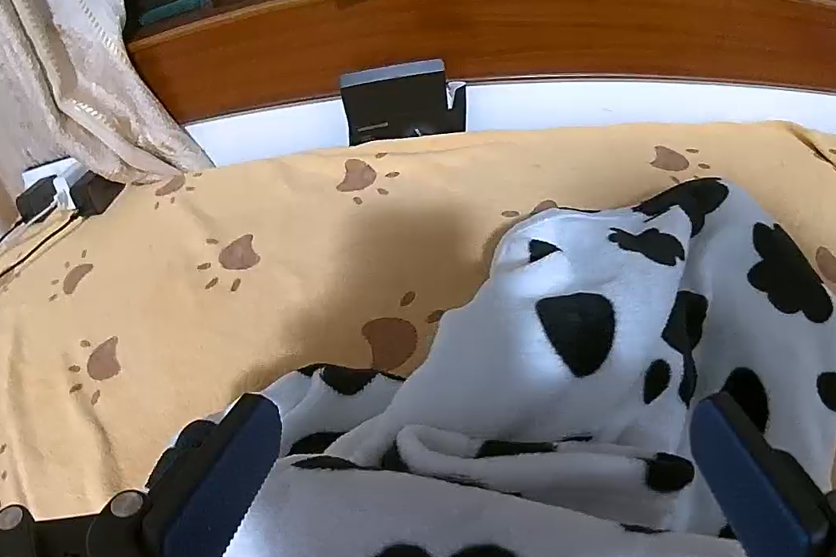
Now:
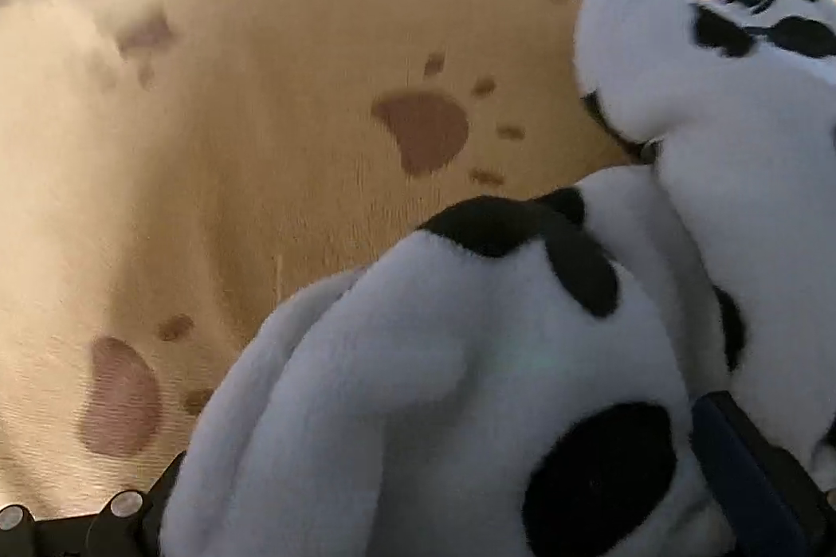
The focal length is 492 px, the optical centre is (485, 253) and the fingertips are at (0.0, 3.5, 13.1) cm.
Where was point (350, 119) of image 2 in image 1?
[346, 335]
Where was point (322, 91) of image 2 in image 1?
[334, 312]
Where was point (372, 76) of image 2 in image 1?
[367, 305]
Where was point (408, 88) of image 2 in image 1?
[387, 315]
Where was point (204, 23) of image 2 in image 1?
[274, 248]
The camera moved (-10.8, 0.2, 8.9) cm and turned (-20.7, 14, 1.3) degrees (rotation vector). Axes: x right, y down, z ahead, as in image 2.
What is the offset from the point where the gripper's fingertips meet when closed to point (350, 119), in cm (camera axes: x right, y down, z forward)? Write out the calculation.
Match in image 1: (346, 335)
Lens distortion: small
With the camera's turn undone = (346, 335) rotated by (20.7, -14, -1.3) degrees = (201, 158)
Disparity in x = 201 - 350 = -149 px
Pixels from centre = 201 - 485 = -284 px
Depth = (focal length * move right - pixels from centre * move ahead) / disparity = (492 * (-10.8) - (-284) * 8.9) / (-149) = (-5313.6 - (-2527.6)) / (-149) = -2786 / (-149) = 18.7 cm
Right of the camera: about -5.4 cm
Down from the camera: about -5.4 cm
From the fingertips = (right, down, depth) - fingertips = (-5.4, -5.4, 18.7) - (0.0, 3.5, 13.1) = (-5.4, -8.9, 5.6) cm
Between the fingers? no
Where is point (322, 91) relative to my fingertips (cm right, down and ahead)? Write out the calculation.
Match in image 1: (334, 312)
Lens distortion: large, but it mostly cancels out here
With the camera's turn undone = (334, 312) rotated by (20.7, -14, -1.3) degrees = (182, 132)
Disparity in x = 182 - 322 = -140 px
Pixels from centre = 182 - 485 = -303 px
Depth = (focal length * move right - pixels from centre * move ahead) / disparity = (492 * (-10.8) - (-303) * 8.9) / (-140) = (-5313.6 - (-2696.7)) / (-140) = -2616.9 / (-140) = 18.7 cm
Right of the camera: about -6.7 cm
Down from the camera: about -6.7 cm
From the fingertips = (right, down, depth) - fingertips = (-6.7, -6.7, 18.7) - (0.0, 3.5, 13.1) = (-6.7, -10.2, 5.6) cm
Between the fingers? no
